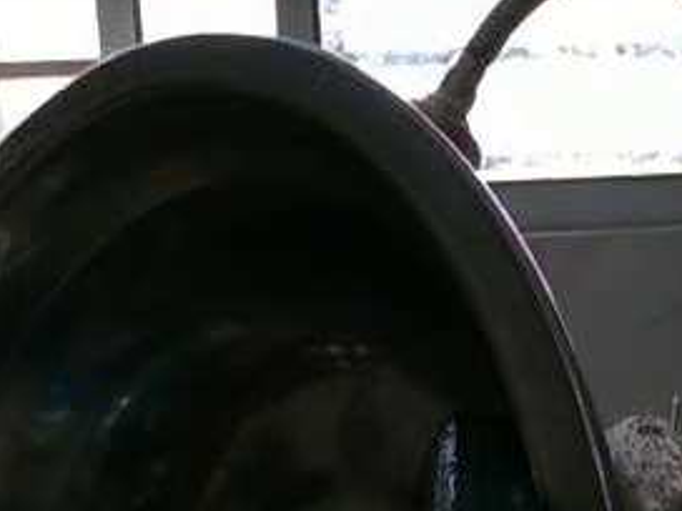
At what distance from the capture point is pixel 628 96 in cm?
69.6

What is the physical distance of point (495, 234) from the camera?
85 millimetres

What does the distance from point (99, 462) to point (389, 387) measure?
58 millimetres

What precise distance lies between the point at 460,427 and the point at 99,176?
0.082 m

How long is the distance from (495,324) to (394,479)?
0.072 meters

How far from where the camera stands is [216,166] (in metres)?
0.144

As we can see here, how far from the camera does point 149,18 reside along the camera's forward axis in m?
0.732

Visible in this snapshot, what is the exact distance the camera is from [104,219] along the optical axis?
158 millimetres

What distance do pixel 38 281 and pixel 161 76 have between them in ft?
0.170

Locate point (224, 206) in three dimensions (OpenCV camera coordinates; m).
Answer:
(-0.016, -0.007, 0.150)

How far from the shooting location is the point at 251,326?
16.2cm

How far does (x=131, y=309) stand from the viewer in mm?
167

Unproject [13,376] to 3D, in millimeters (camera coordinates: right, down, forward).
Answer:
(-53, 20, 174)

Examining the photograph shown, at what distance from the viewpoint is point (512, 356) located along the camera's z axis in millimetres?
80

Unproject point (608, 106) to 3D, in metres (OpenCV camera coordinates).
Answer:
(0.184, -0.102, 0.697)

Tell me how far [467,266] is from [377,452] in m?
0.072

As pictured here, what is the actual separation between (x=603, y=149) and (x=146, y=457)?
22.45 inches

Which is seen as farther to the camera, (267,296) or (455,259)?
(267,296)

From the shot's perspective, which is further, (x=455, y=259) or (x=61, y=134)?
(x=61, y=134)

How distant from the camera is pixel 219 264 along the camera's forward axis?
0.519 ft
